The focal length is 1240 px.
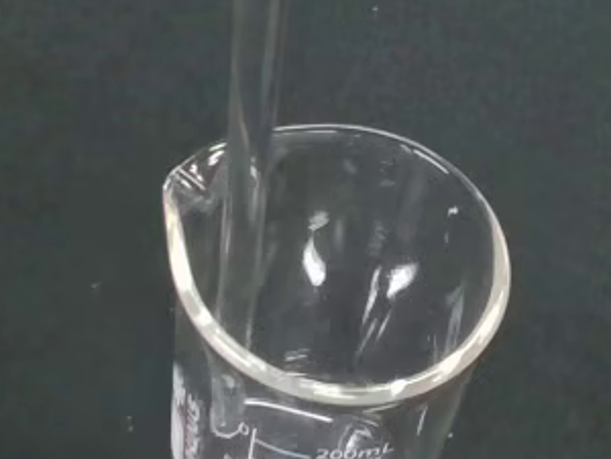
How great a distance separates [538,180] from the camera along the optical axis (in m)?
0.395

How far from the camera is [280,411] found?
0.238 m

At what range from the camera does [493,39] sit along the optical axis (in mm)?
433

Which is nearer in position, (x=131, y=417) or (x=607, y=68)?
(x=131, y=417)

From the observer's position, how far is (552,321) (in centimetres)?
36.2

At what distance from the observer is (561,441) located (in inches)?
13.30

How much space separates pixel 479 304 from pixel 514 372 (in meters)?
0.106

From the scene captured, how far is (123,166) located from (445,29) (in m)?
0.126

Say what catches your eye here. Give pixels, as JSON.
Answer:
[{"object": "clear glass beaker", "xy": [332, 353]}, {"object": "glass rod", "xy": [259, 17]}]

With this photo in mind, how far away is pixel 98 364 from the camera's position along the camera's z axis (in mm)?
337

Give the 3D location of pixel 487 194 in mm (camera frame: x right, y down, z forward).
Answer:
(56, -11, 389)

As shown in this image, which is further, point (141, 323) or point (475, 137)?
point (475, 137)

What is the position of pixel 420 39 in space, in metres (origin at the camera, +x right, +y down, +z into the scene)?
(0.039, -0.065, 0.430)

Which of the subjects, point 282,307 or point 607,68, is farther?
point 607,68

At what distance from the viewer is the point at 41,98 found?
39.6 cm

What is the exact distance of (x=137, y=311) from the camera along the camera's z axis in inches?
13.75
